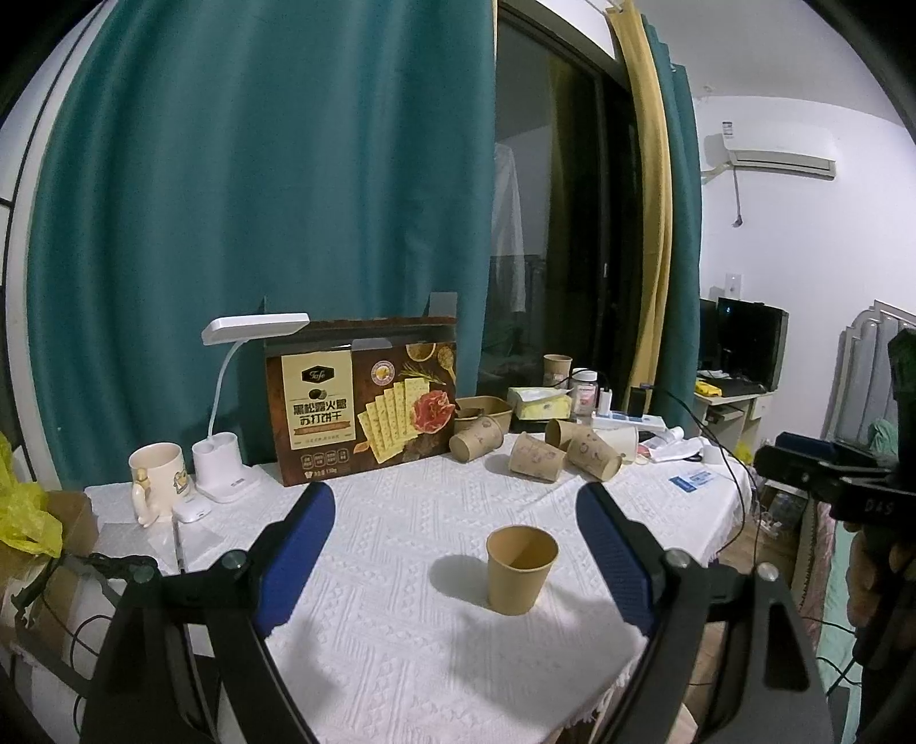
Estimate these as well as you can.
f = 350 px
To place a cup beside the plain brown paper cup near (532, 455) on the side away from the white desk lamp, should it go left or right of the plain brown paper cup in the image? Right
If a robot that mixes up left and right were told to grab the one on the right in this view, which of the mug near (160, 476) or the plain brown paper cup would it grab? The mug
Should a planner that only sees the right half of the picture be able to grasp the mug? No
